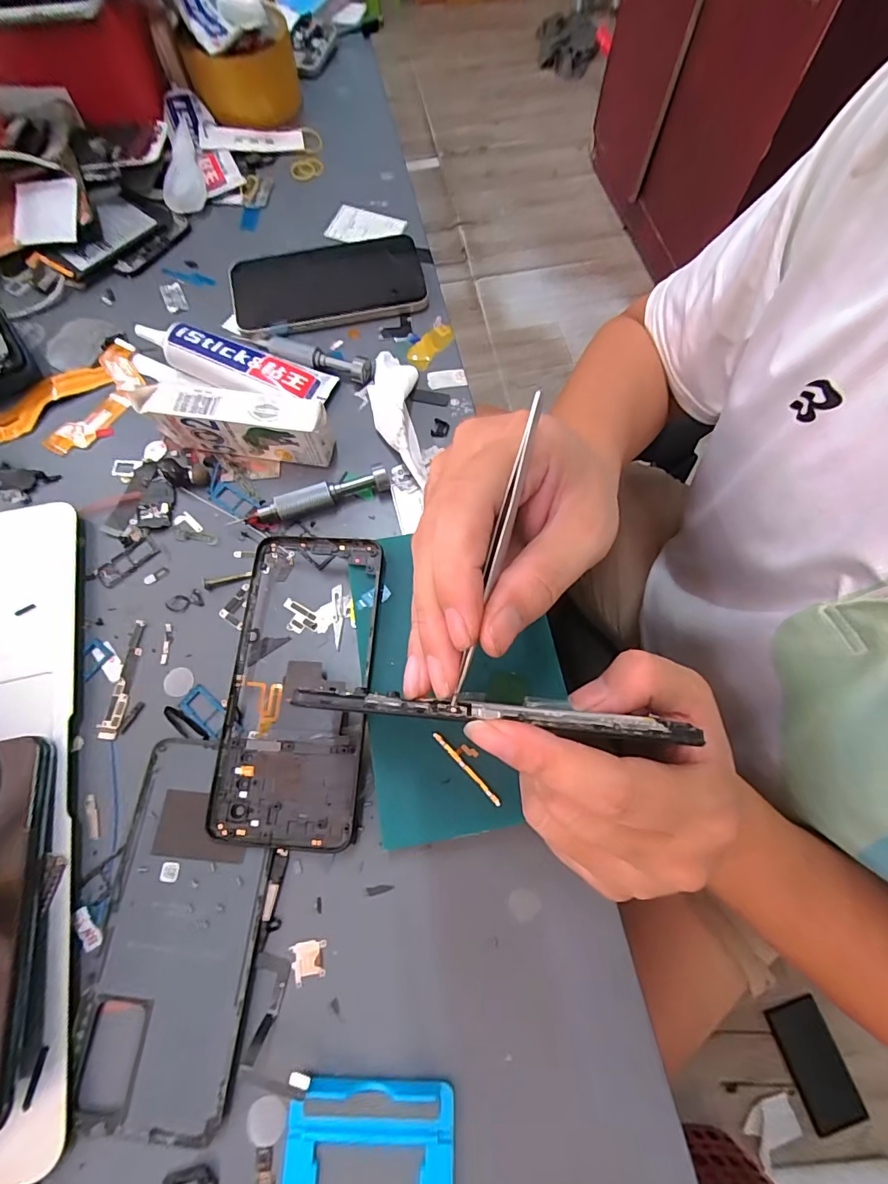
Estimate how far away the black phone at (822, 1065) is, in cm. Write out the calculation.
Opposite edges: (787, 1000), (846, 1130)
Real span across the view ≈ 24.4 cm
Span in pixels = sqrt((846 - 787)^2 + (1130 - 1000)^2) = 143 px
Focal length ≈ 470 px
Depth = focal length * real span / span in pixels = 470 * 24.4 / 143 = 80.2 cm
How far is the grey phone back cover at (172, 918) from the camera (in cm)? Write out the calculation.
Opposite edges: (207, 743), (139, 1140)
Real span across the view ≈ 19.3 cm
Span in pixels = sqrt((207 - 139)^2 + (1140 - 743)^2) = 403 px
Depth = focal length * real span / span in pixels = 470 * 19.3 / 403 = 22.5 cm
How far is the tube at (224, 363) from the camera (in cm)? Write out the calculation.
Opposite edges: (135, 335), (333, 390)
Real span across the view ≈ 14.4 cm
Span in pixels = sqrt((333 - 135)^2 + (390 - 335)^2) = 205 px
Depth = focal length * real span / span in pixels = 470 * 14.4 / 205 = 33.0 cm
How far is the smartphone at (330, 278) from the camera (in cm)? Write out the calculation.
Opposite edges: (232, 303), (422, 271)
Real span across the view ≈ 14.9 cm
Span in pixels = sqrt((422 - 232)^2 + (303 - 271)^2) = 193 px
Depth = focal length * real span / span in pixels = 470 * 14.9 / 193 = 36.3 cm
